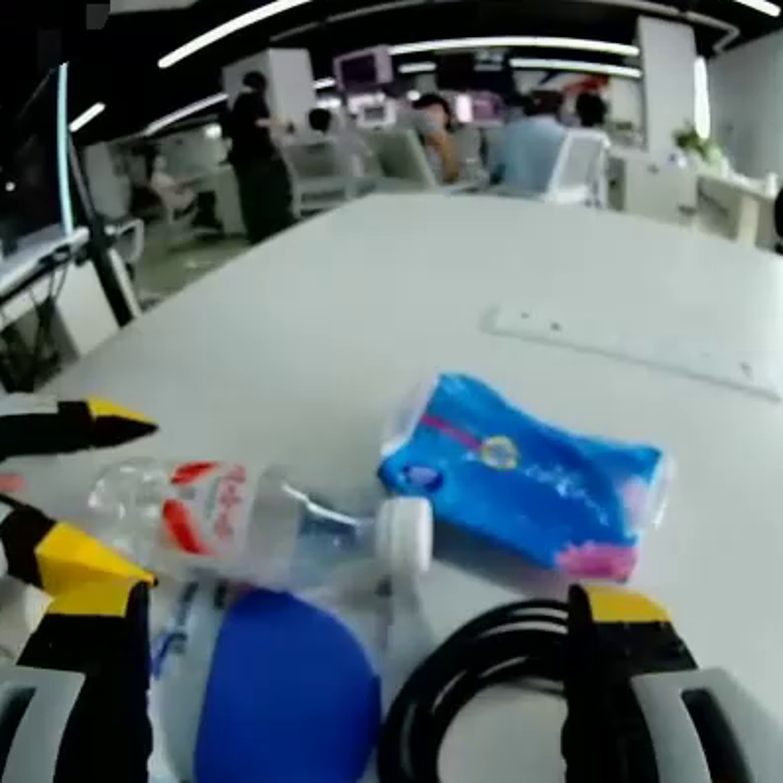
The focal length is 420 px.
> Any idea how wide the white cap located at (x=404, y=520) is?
Best guess: 2.2 centimetres.
